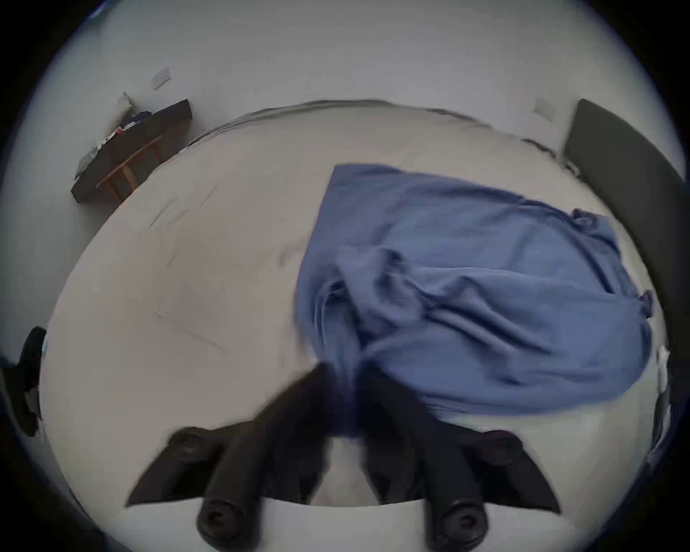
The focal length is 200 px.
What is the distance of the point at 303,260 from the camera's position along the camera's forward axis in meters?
0.165

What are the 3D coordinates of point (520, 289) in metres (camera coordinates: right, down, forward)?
(0.143, 0.010, 0.127)

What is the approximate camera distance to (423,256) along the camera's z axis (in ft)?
0.517

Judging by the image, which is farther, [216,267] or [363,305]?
[216,267]

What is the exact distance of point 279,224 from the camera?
0.641ft

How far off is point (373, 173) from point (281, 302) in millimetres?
209

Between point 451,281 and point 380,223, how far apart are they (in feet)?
0.287

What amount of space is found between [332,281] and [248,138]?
1.775ft

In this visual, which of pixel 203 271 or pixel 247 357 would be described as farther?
pixel 203 271

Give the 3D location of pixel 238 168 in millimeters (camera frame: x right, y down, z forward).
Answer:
(-189, -193, 299)

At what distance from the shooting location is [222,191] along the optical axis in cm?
25.4

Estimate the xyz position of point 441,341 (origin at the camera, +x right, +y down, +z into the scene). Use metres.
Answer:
(0.067, 0.045, 0.129)

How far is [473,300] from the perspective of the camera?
0.132 metres

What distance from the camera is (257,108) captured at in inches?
29.80

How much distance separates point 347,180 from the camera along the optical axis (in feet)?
0.785

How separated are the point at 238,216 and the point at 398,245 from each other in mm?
179

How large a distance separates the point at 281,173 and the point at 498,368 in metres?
0.341

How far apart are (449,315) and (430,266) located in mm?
42

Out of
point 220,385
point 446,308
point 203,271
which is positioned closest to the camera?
point 220,385

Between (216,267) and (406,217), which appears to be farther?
(406,217)

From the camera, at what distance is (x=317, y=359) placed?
0.390ft

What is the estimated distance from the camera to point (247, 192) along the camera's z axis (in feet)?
0.792

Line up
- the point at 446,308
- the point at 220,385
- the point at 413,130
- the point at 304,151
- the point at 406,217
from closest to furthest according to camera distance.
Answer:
the point at 220,385 < the point at 446,308 < the point at 406,217 < the point at 304,151 < the point at 413,130
